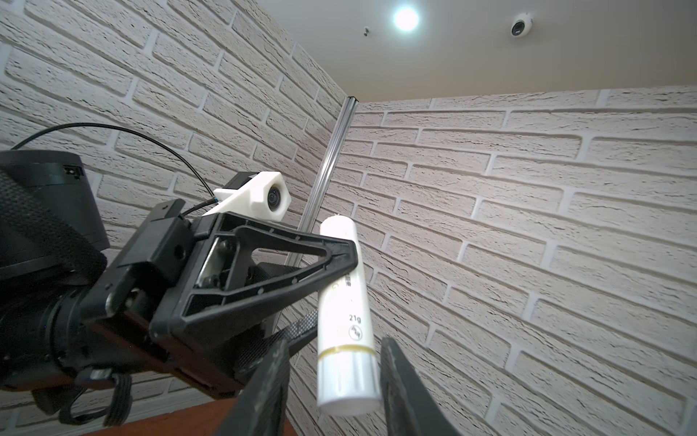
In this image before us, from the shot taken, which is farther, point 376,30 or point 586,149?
point 376,30

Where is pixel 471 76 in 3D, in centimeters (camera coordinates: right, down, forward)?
(31.6, -29.8, 57.0)

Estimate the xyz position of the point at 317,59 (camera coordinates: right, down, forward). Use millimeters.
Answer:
(-57, -441, 751)

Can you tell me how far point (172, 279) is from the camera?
111 millimetres

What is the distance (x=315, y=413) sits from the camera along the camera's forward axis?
2.214 ft

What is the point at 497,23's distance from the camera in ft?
1.415

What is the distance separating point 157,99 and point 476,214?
0.742m

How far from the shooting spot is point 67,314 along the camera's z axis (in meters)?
0.128

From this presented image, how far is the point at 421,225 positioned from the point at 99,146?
28.35 inches

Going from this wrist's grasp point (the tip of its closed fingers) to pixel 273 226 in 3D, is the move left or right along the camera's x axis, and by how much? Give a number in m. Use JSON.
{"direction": "left", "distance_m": 0.037}

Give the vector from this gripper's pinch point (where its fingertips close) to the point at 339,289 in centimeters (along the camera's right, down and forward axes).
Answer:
(0.1, -1.8, 2.1)

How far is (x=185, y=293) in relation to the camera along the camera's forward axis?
0.106 m

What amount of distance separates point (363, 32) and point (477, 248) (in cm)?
53.2

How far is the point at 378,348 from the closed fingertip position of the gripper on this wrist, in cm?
57.5

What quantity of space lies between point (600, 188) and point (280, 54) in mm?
773

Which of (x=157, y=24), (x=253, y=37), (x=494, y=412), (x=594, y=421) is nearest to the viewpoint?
(x=594, y=421)

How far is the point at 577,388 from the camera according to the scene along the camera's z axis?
39.8 cm

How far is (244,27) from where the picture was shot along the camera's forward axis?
60.6cm

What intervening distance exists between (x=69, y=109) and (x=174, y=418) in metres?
0.664

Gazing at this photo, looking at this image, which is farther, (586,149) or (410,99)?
(410,99)

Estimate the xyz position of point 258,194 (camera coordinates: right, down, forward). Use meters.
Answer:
(-0.062, -0.014, 0.195)

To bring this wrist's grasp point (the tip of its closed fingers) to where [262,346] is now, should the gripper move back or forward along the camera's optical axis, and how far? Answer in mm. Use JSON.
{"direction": "forward", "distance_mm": 43}

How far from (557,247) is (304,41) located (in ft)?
2.489

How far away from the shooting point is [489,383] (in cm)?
46.9

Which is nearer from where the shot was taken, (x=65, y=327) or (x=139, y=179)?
(x=65, y=327)

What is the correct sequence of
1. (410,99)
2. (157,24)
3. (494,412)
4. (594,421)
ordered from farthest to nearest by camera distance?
(410,99) → (157,24) → (494,412) → (594,421)

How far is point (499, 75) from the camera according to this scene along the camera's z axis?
532 millimetres
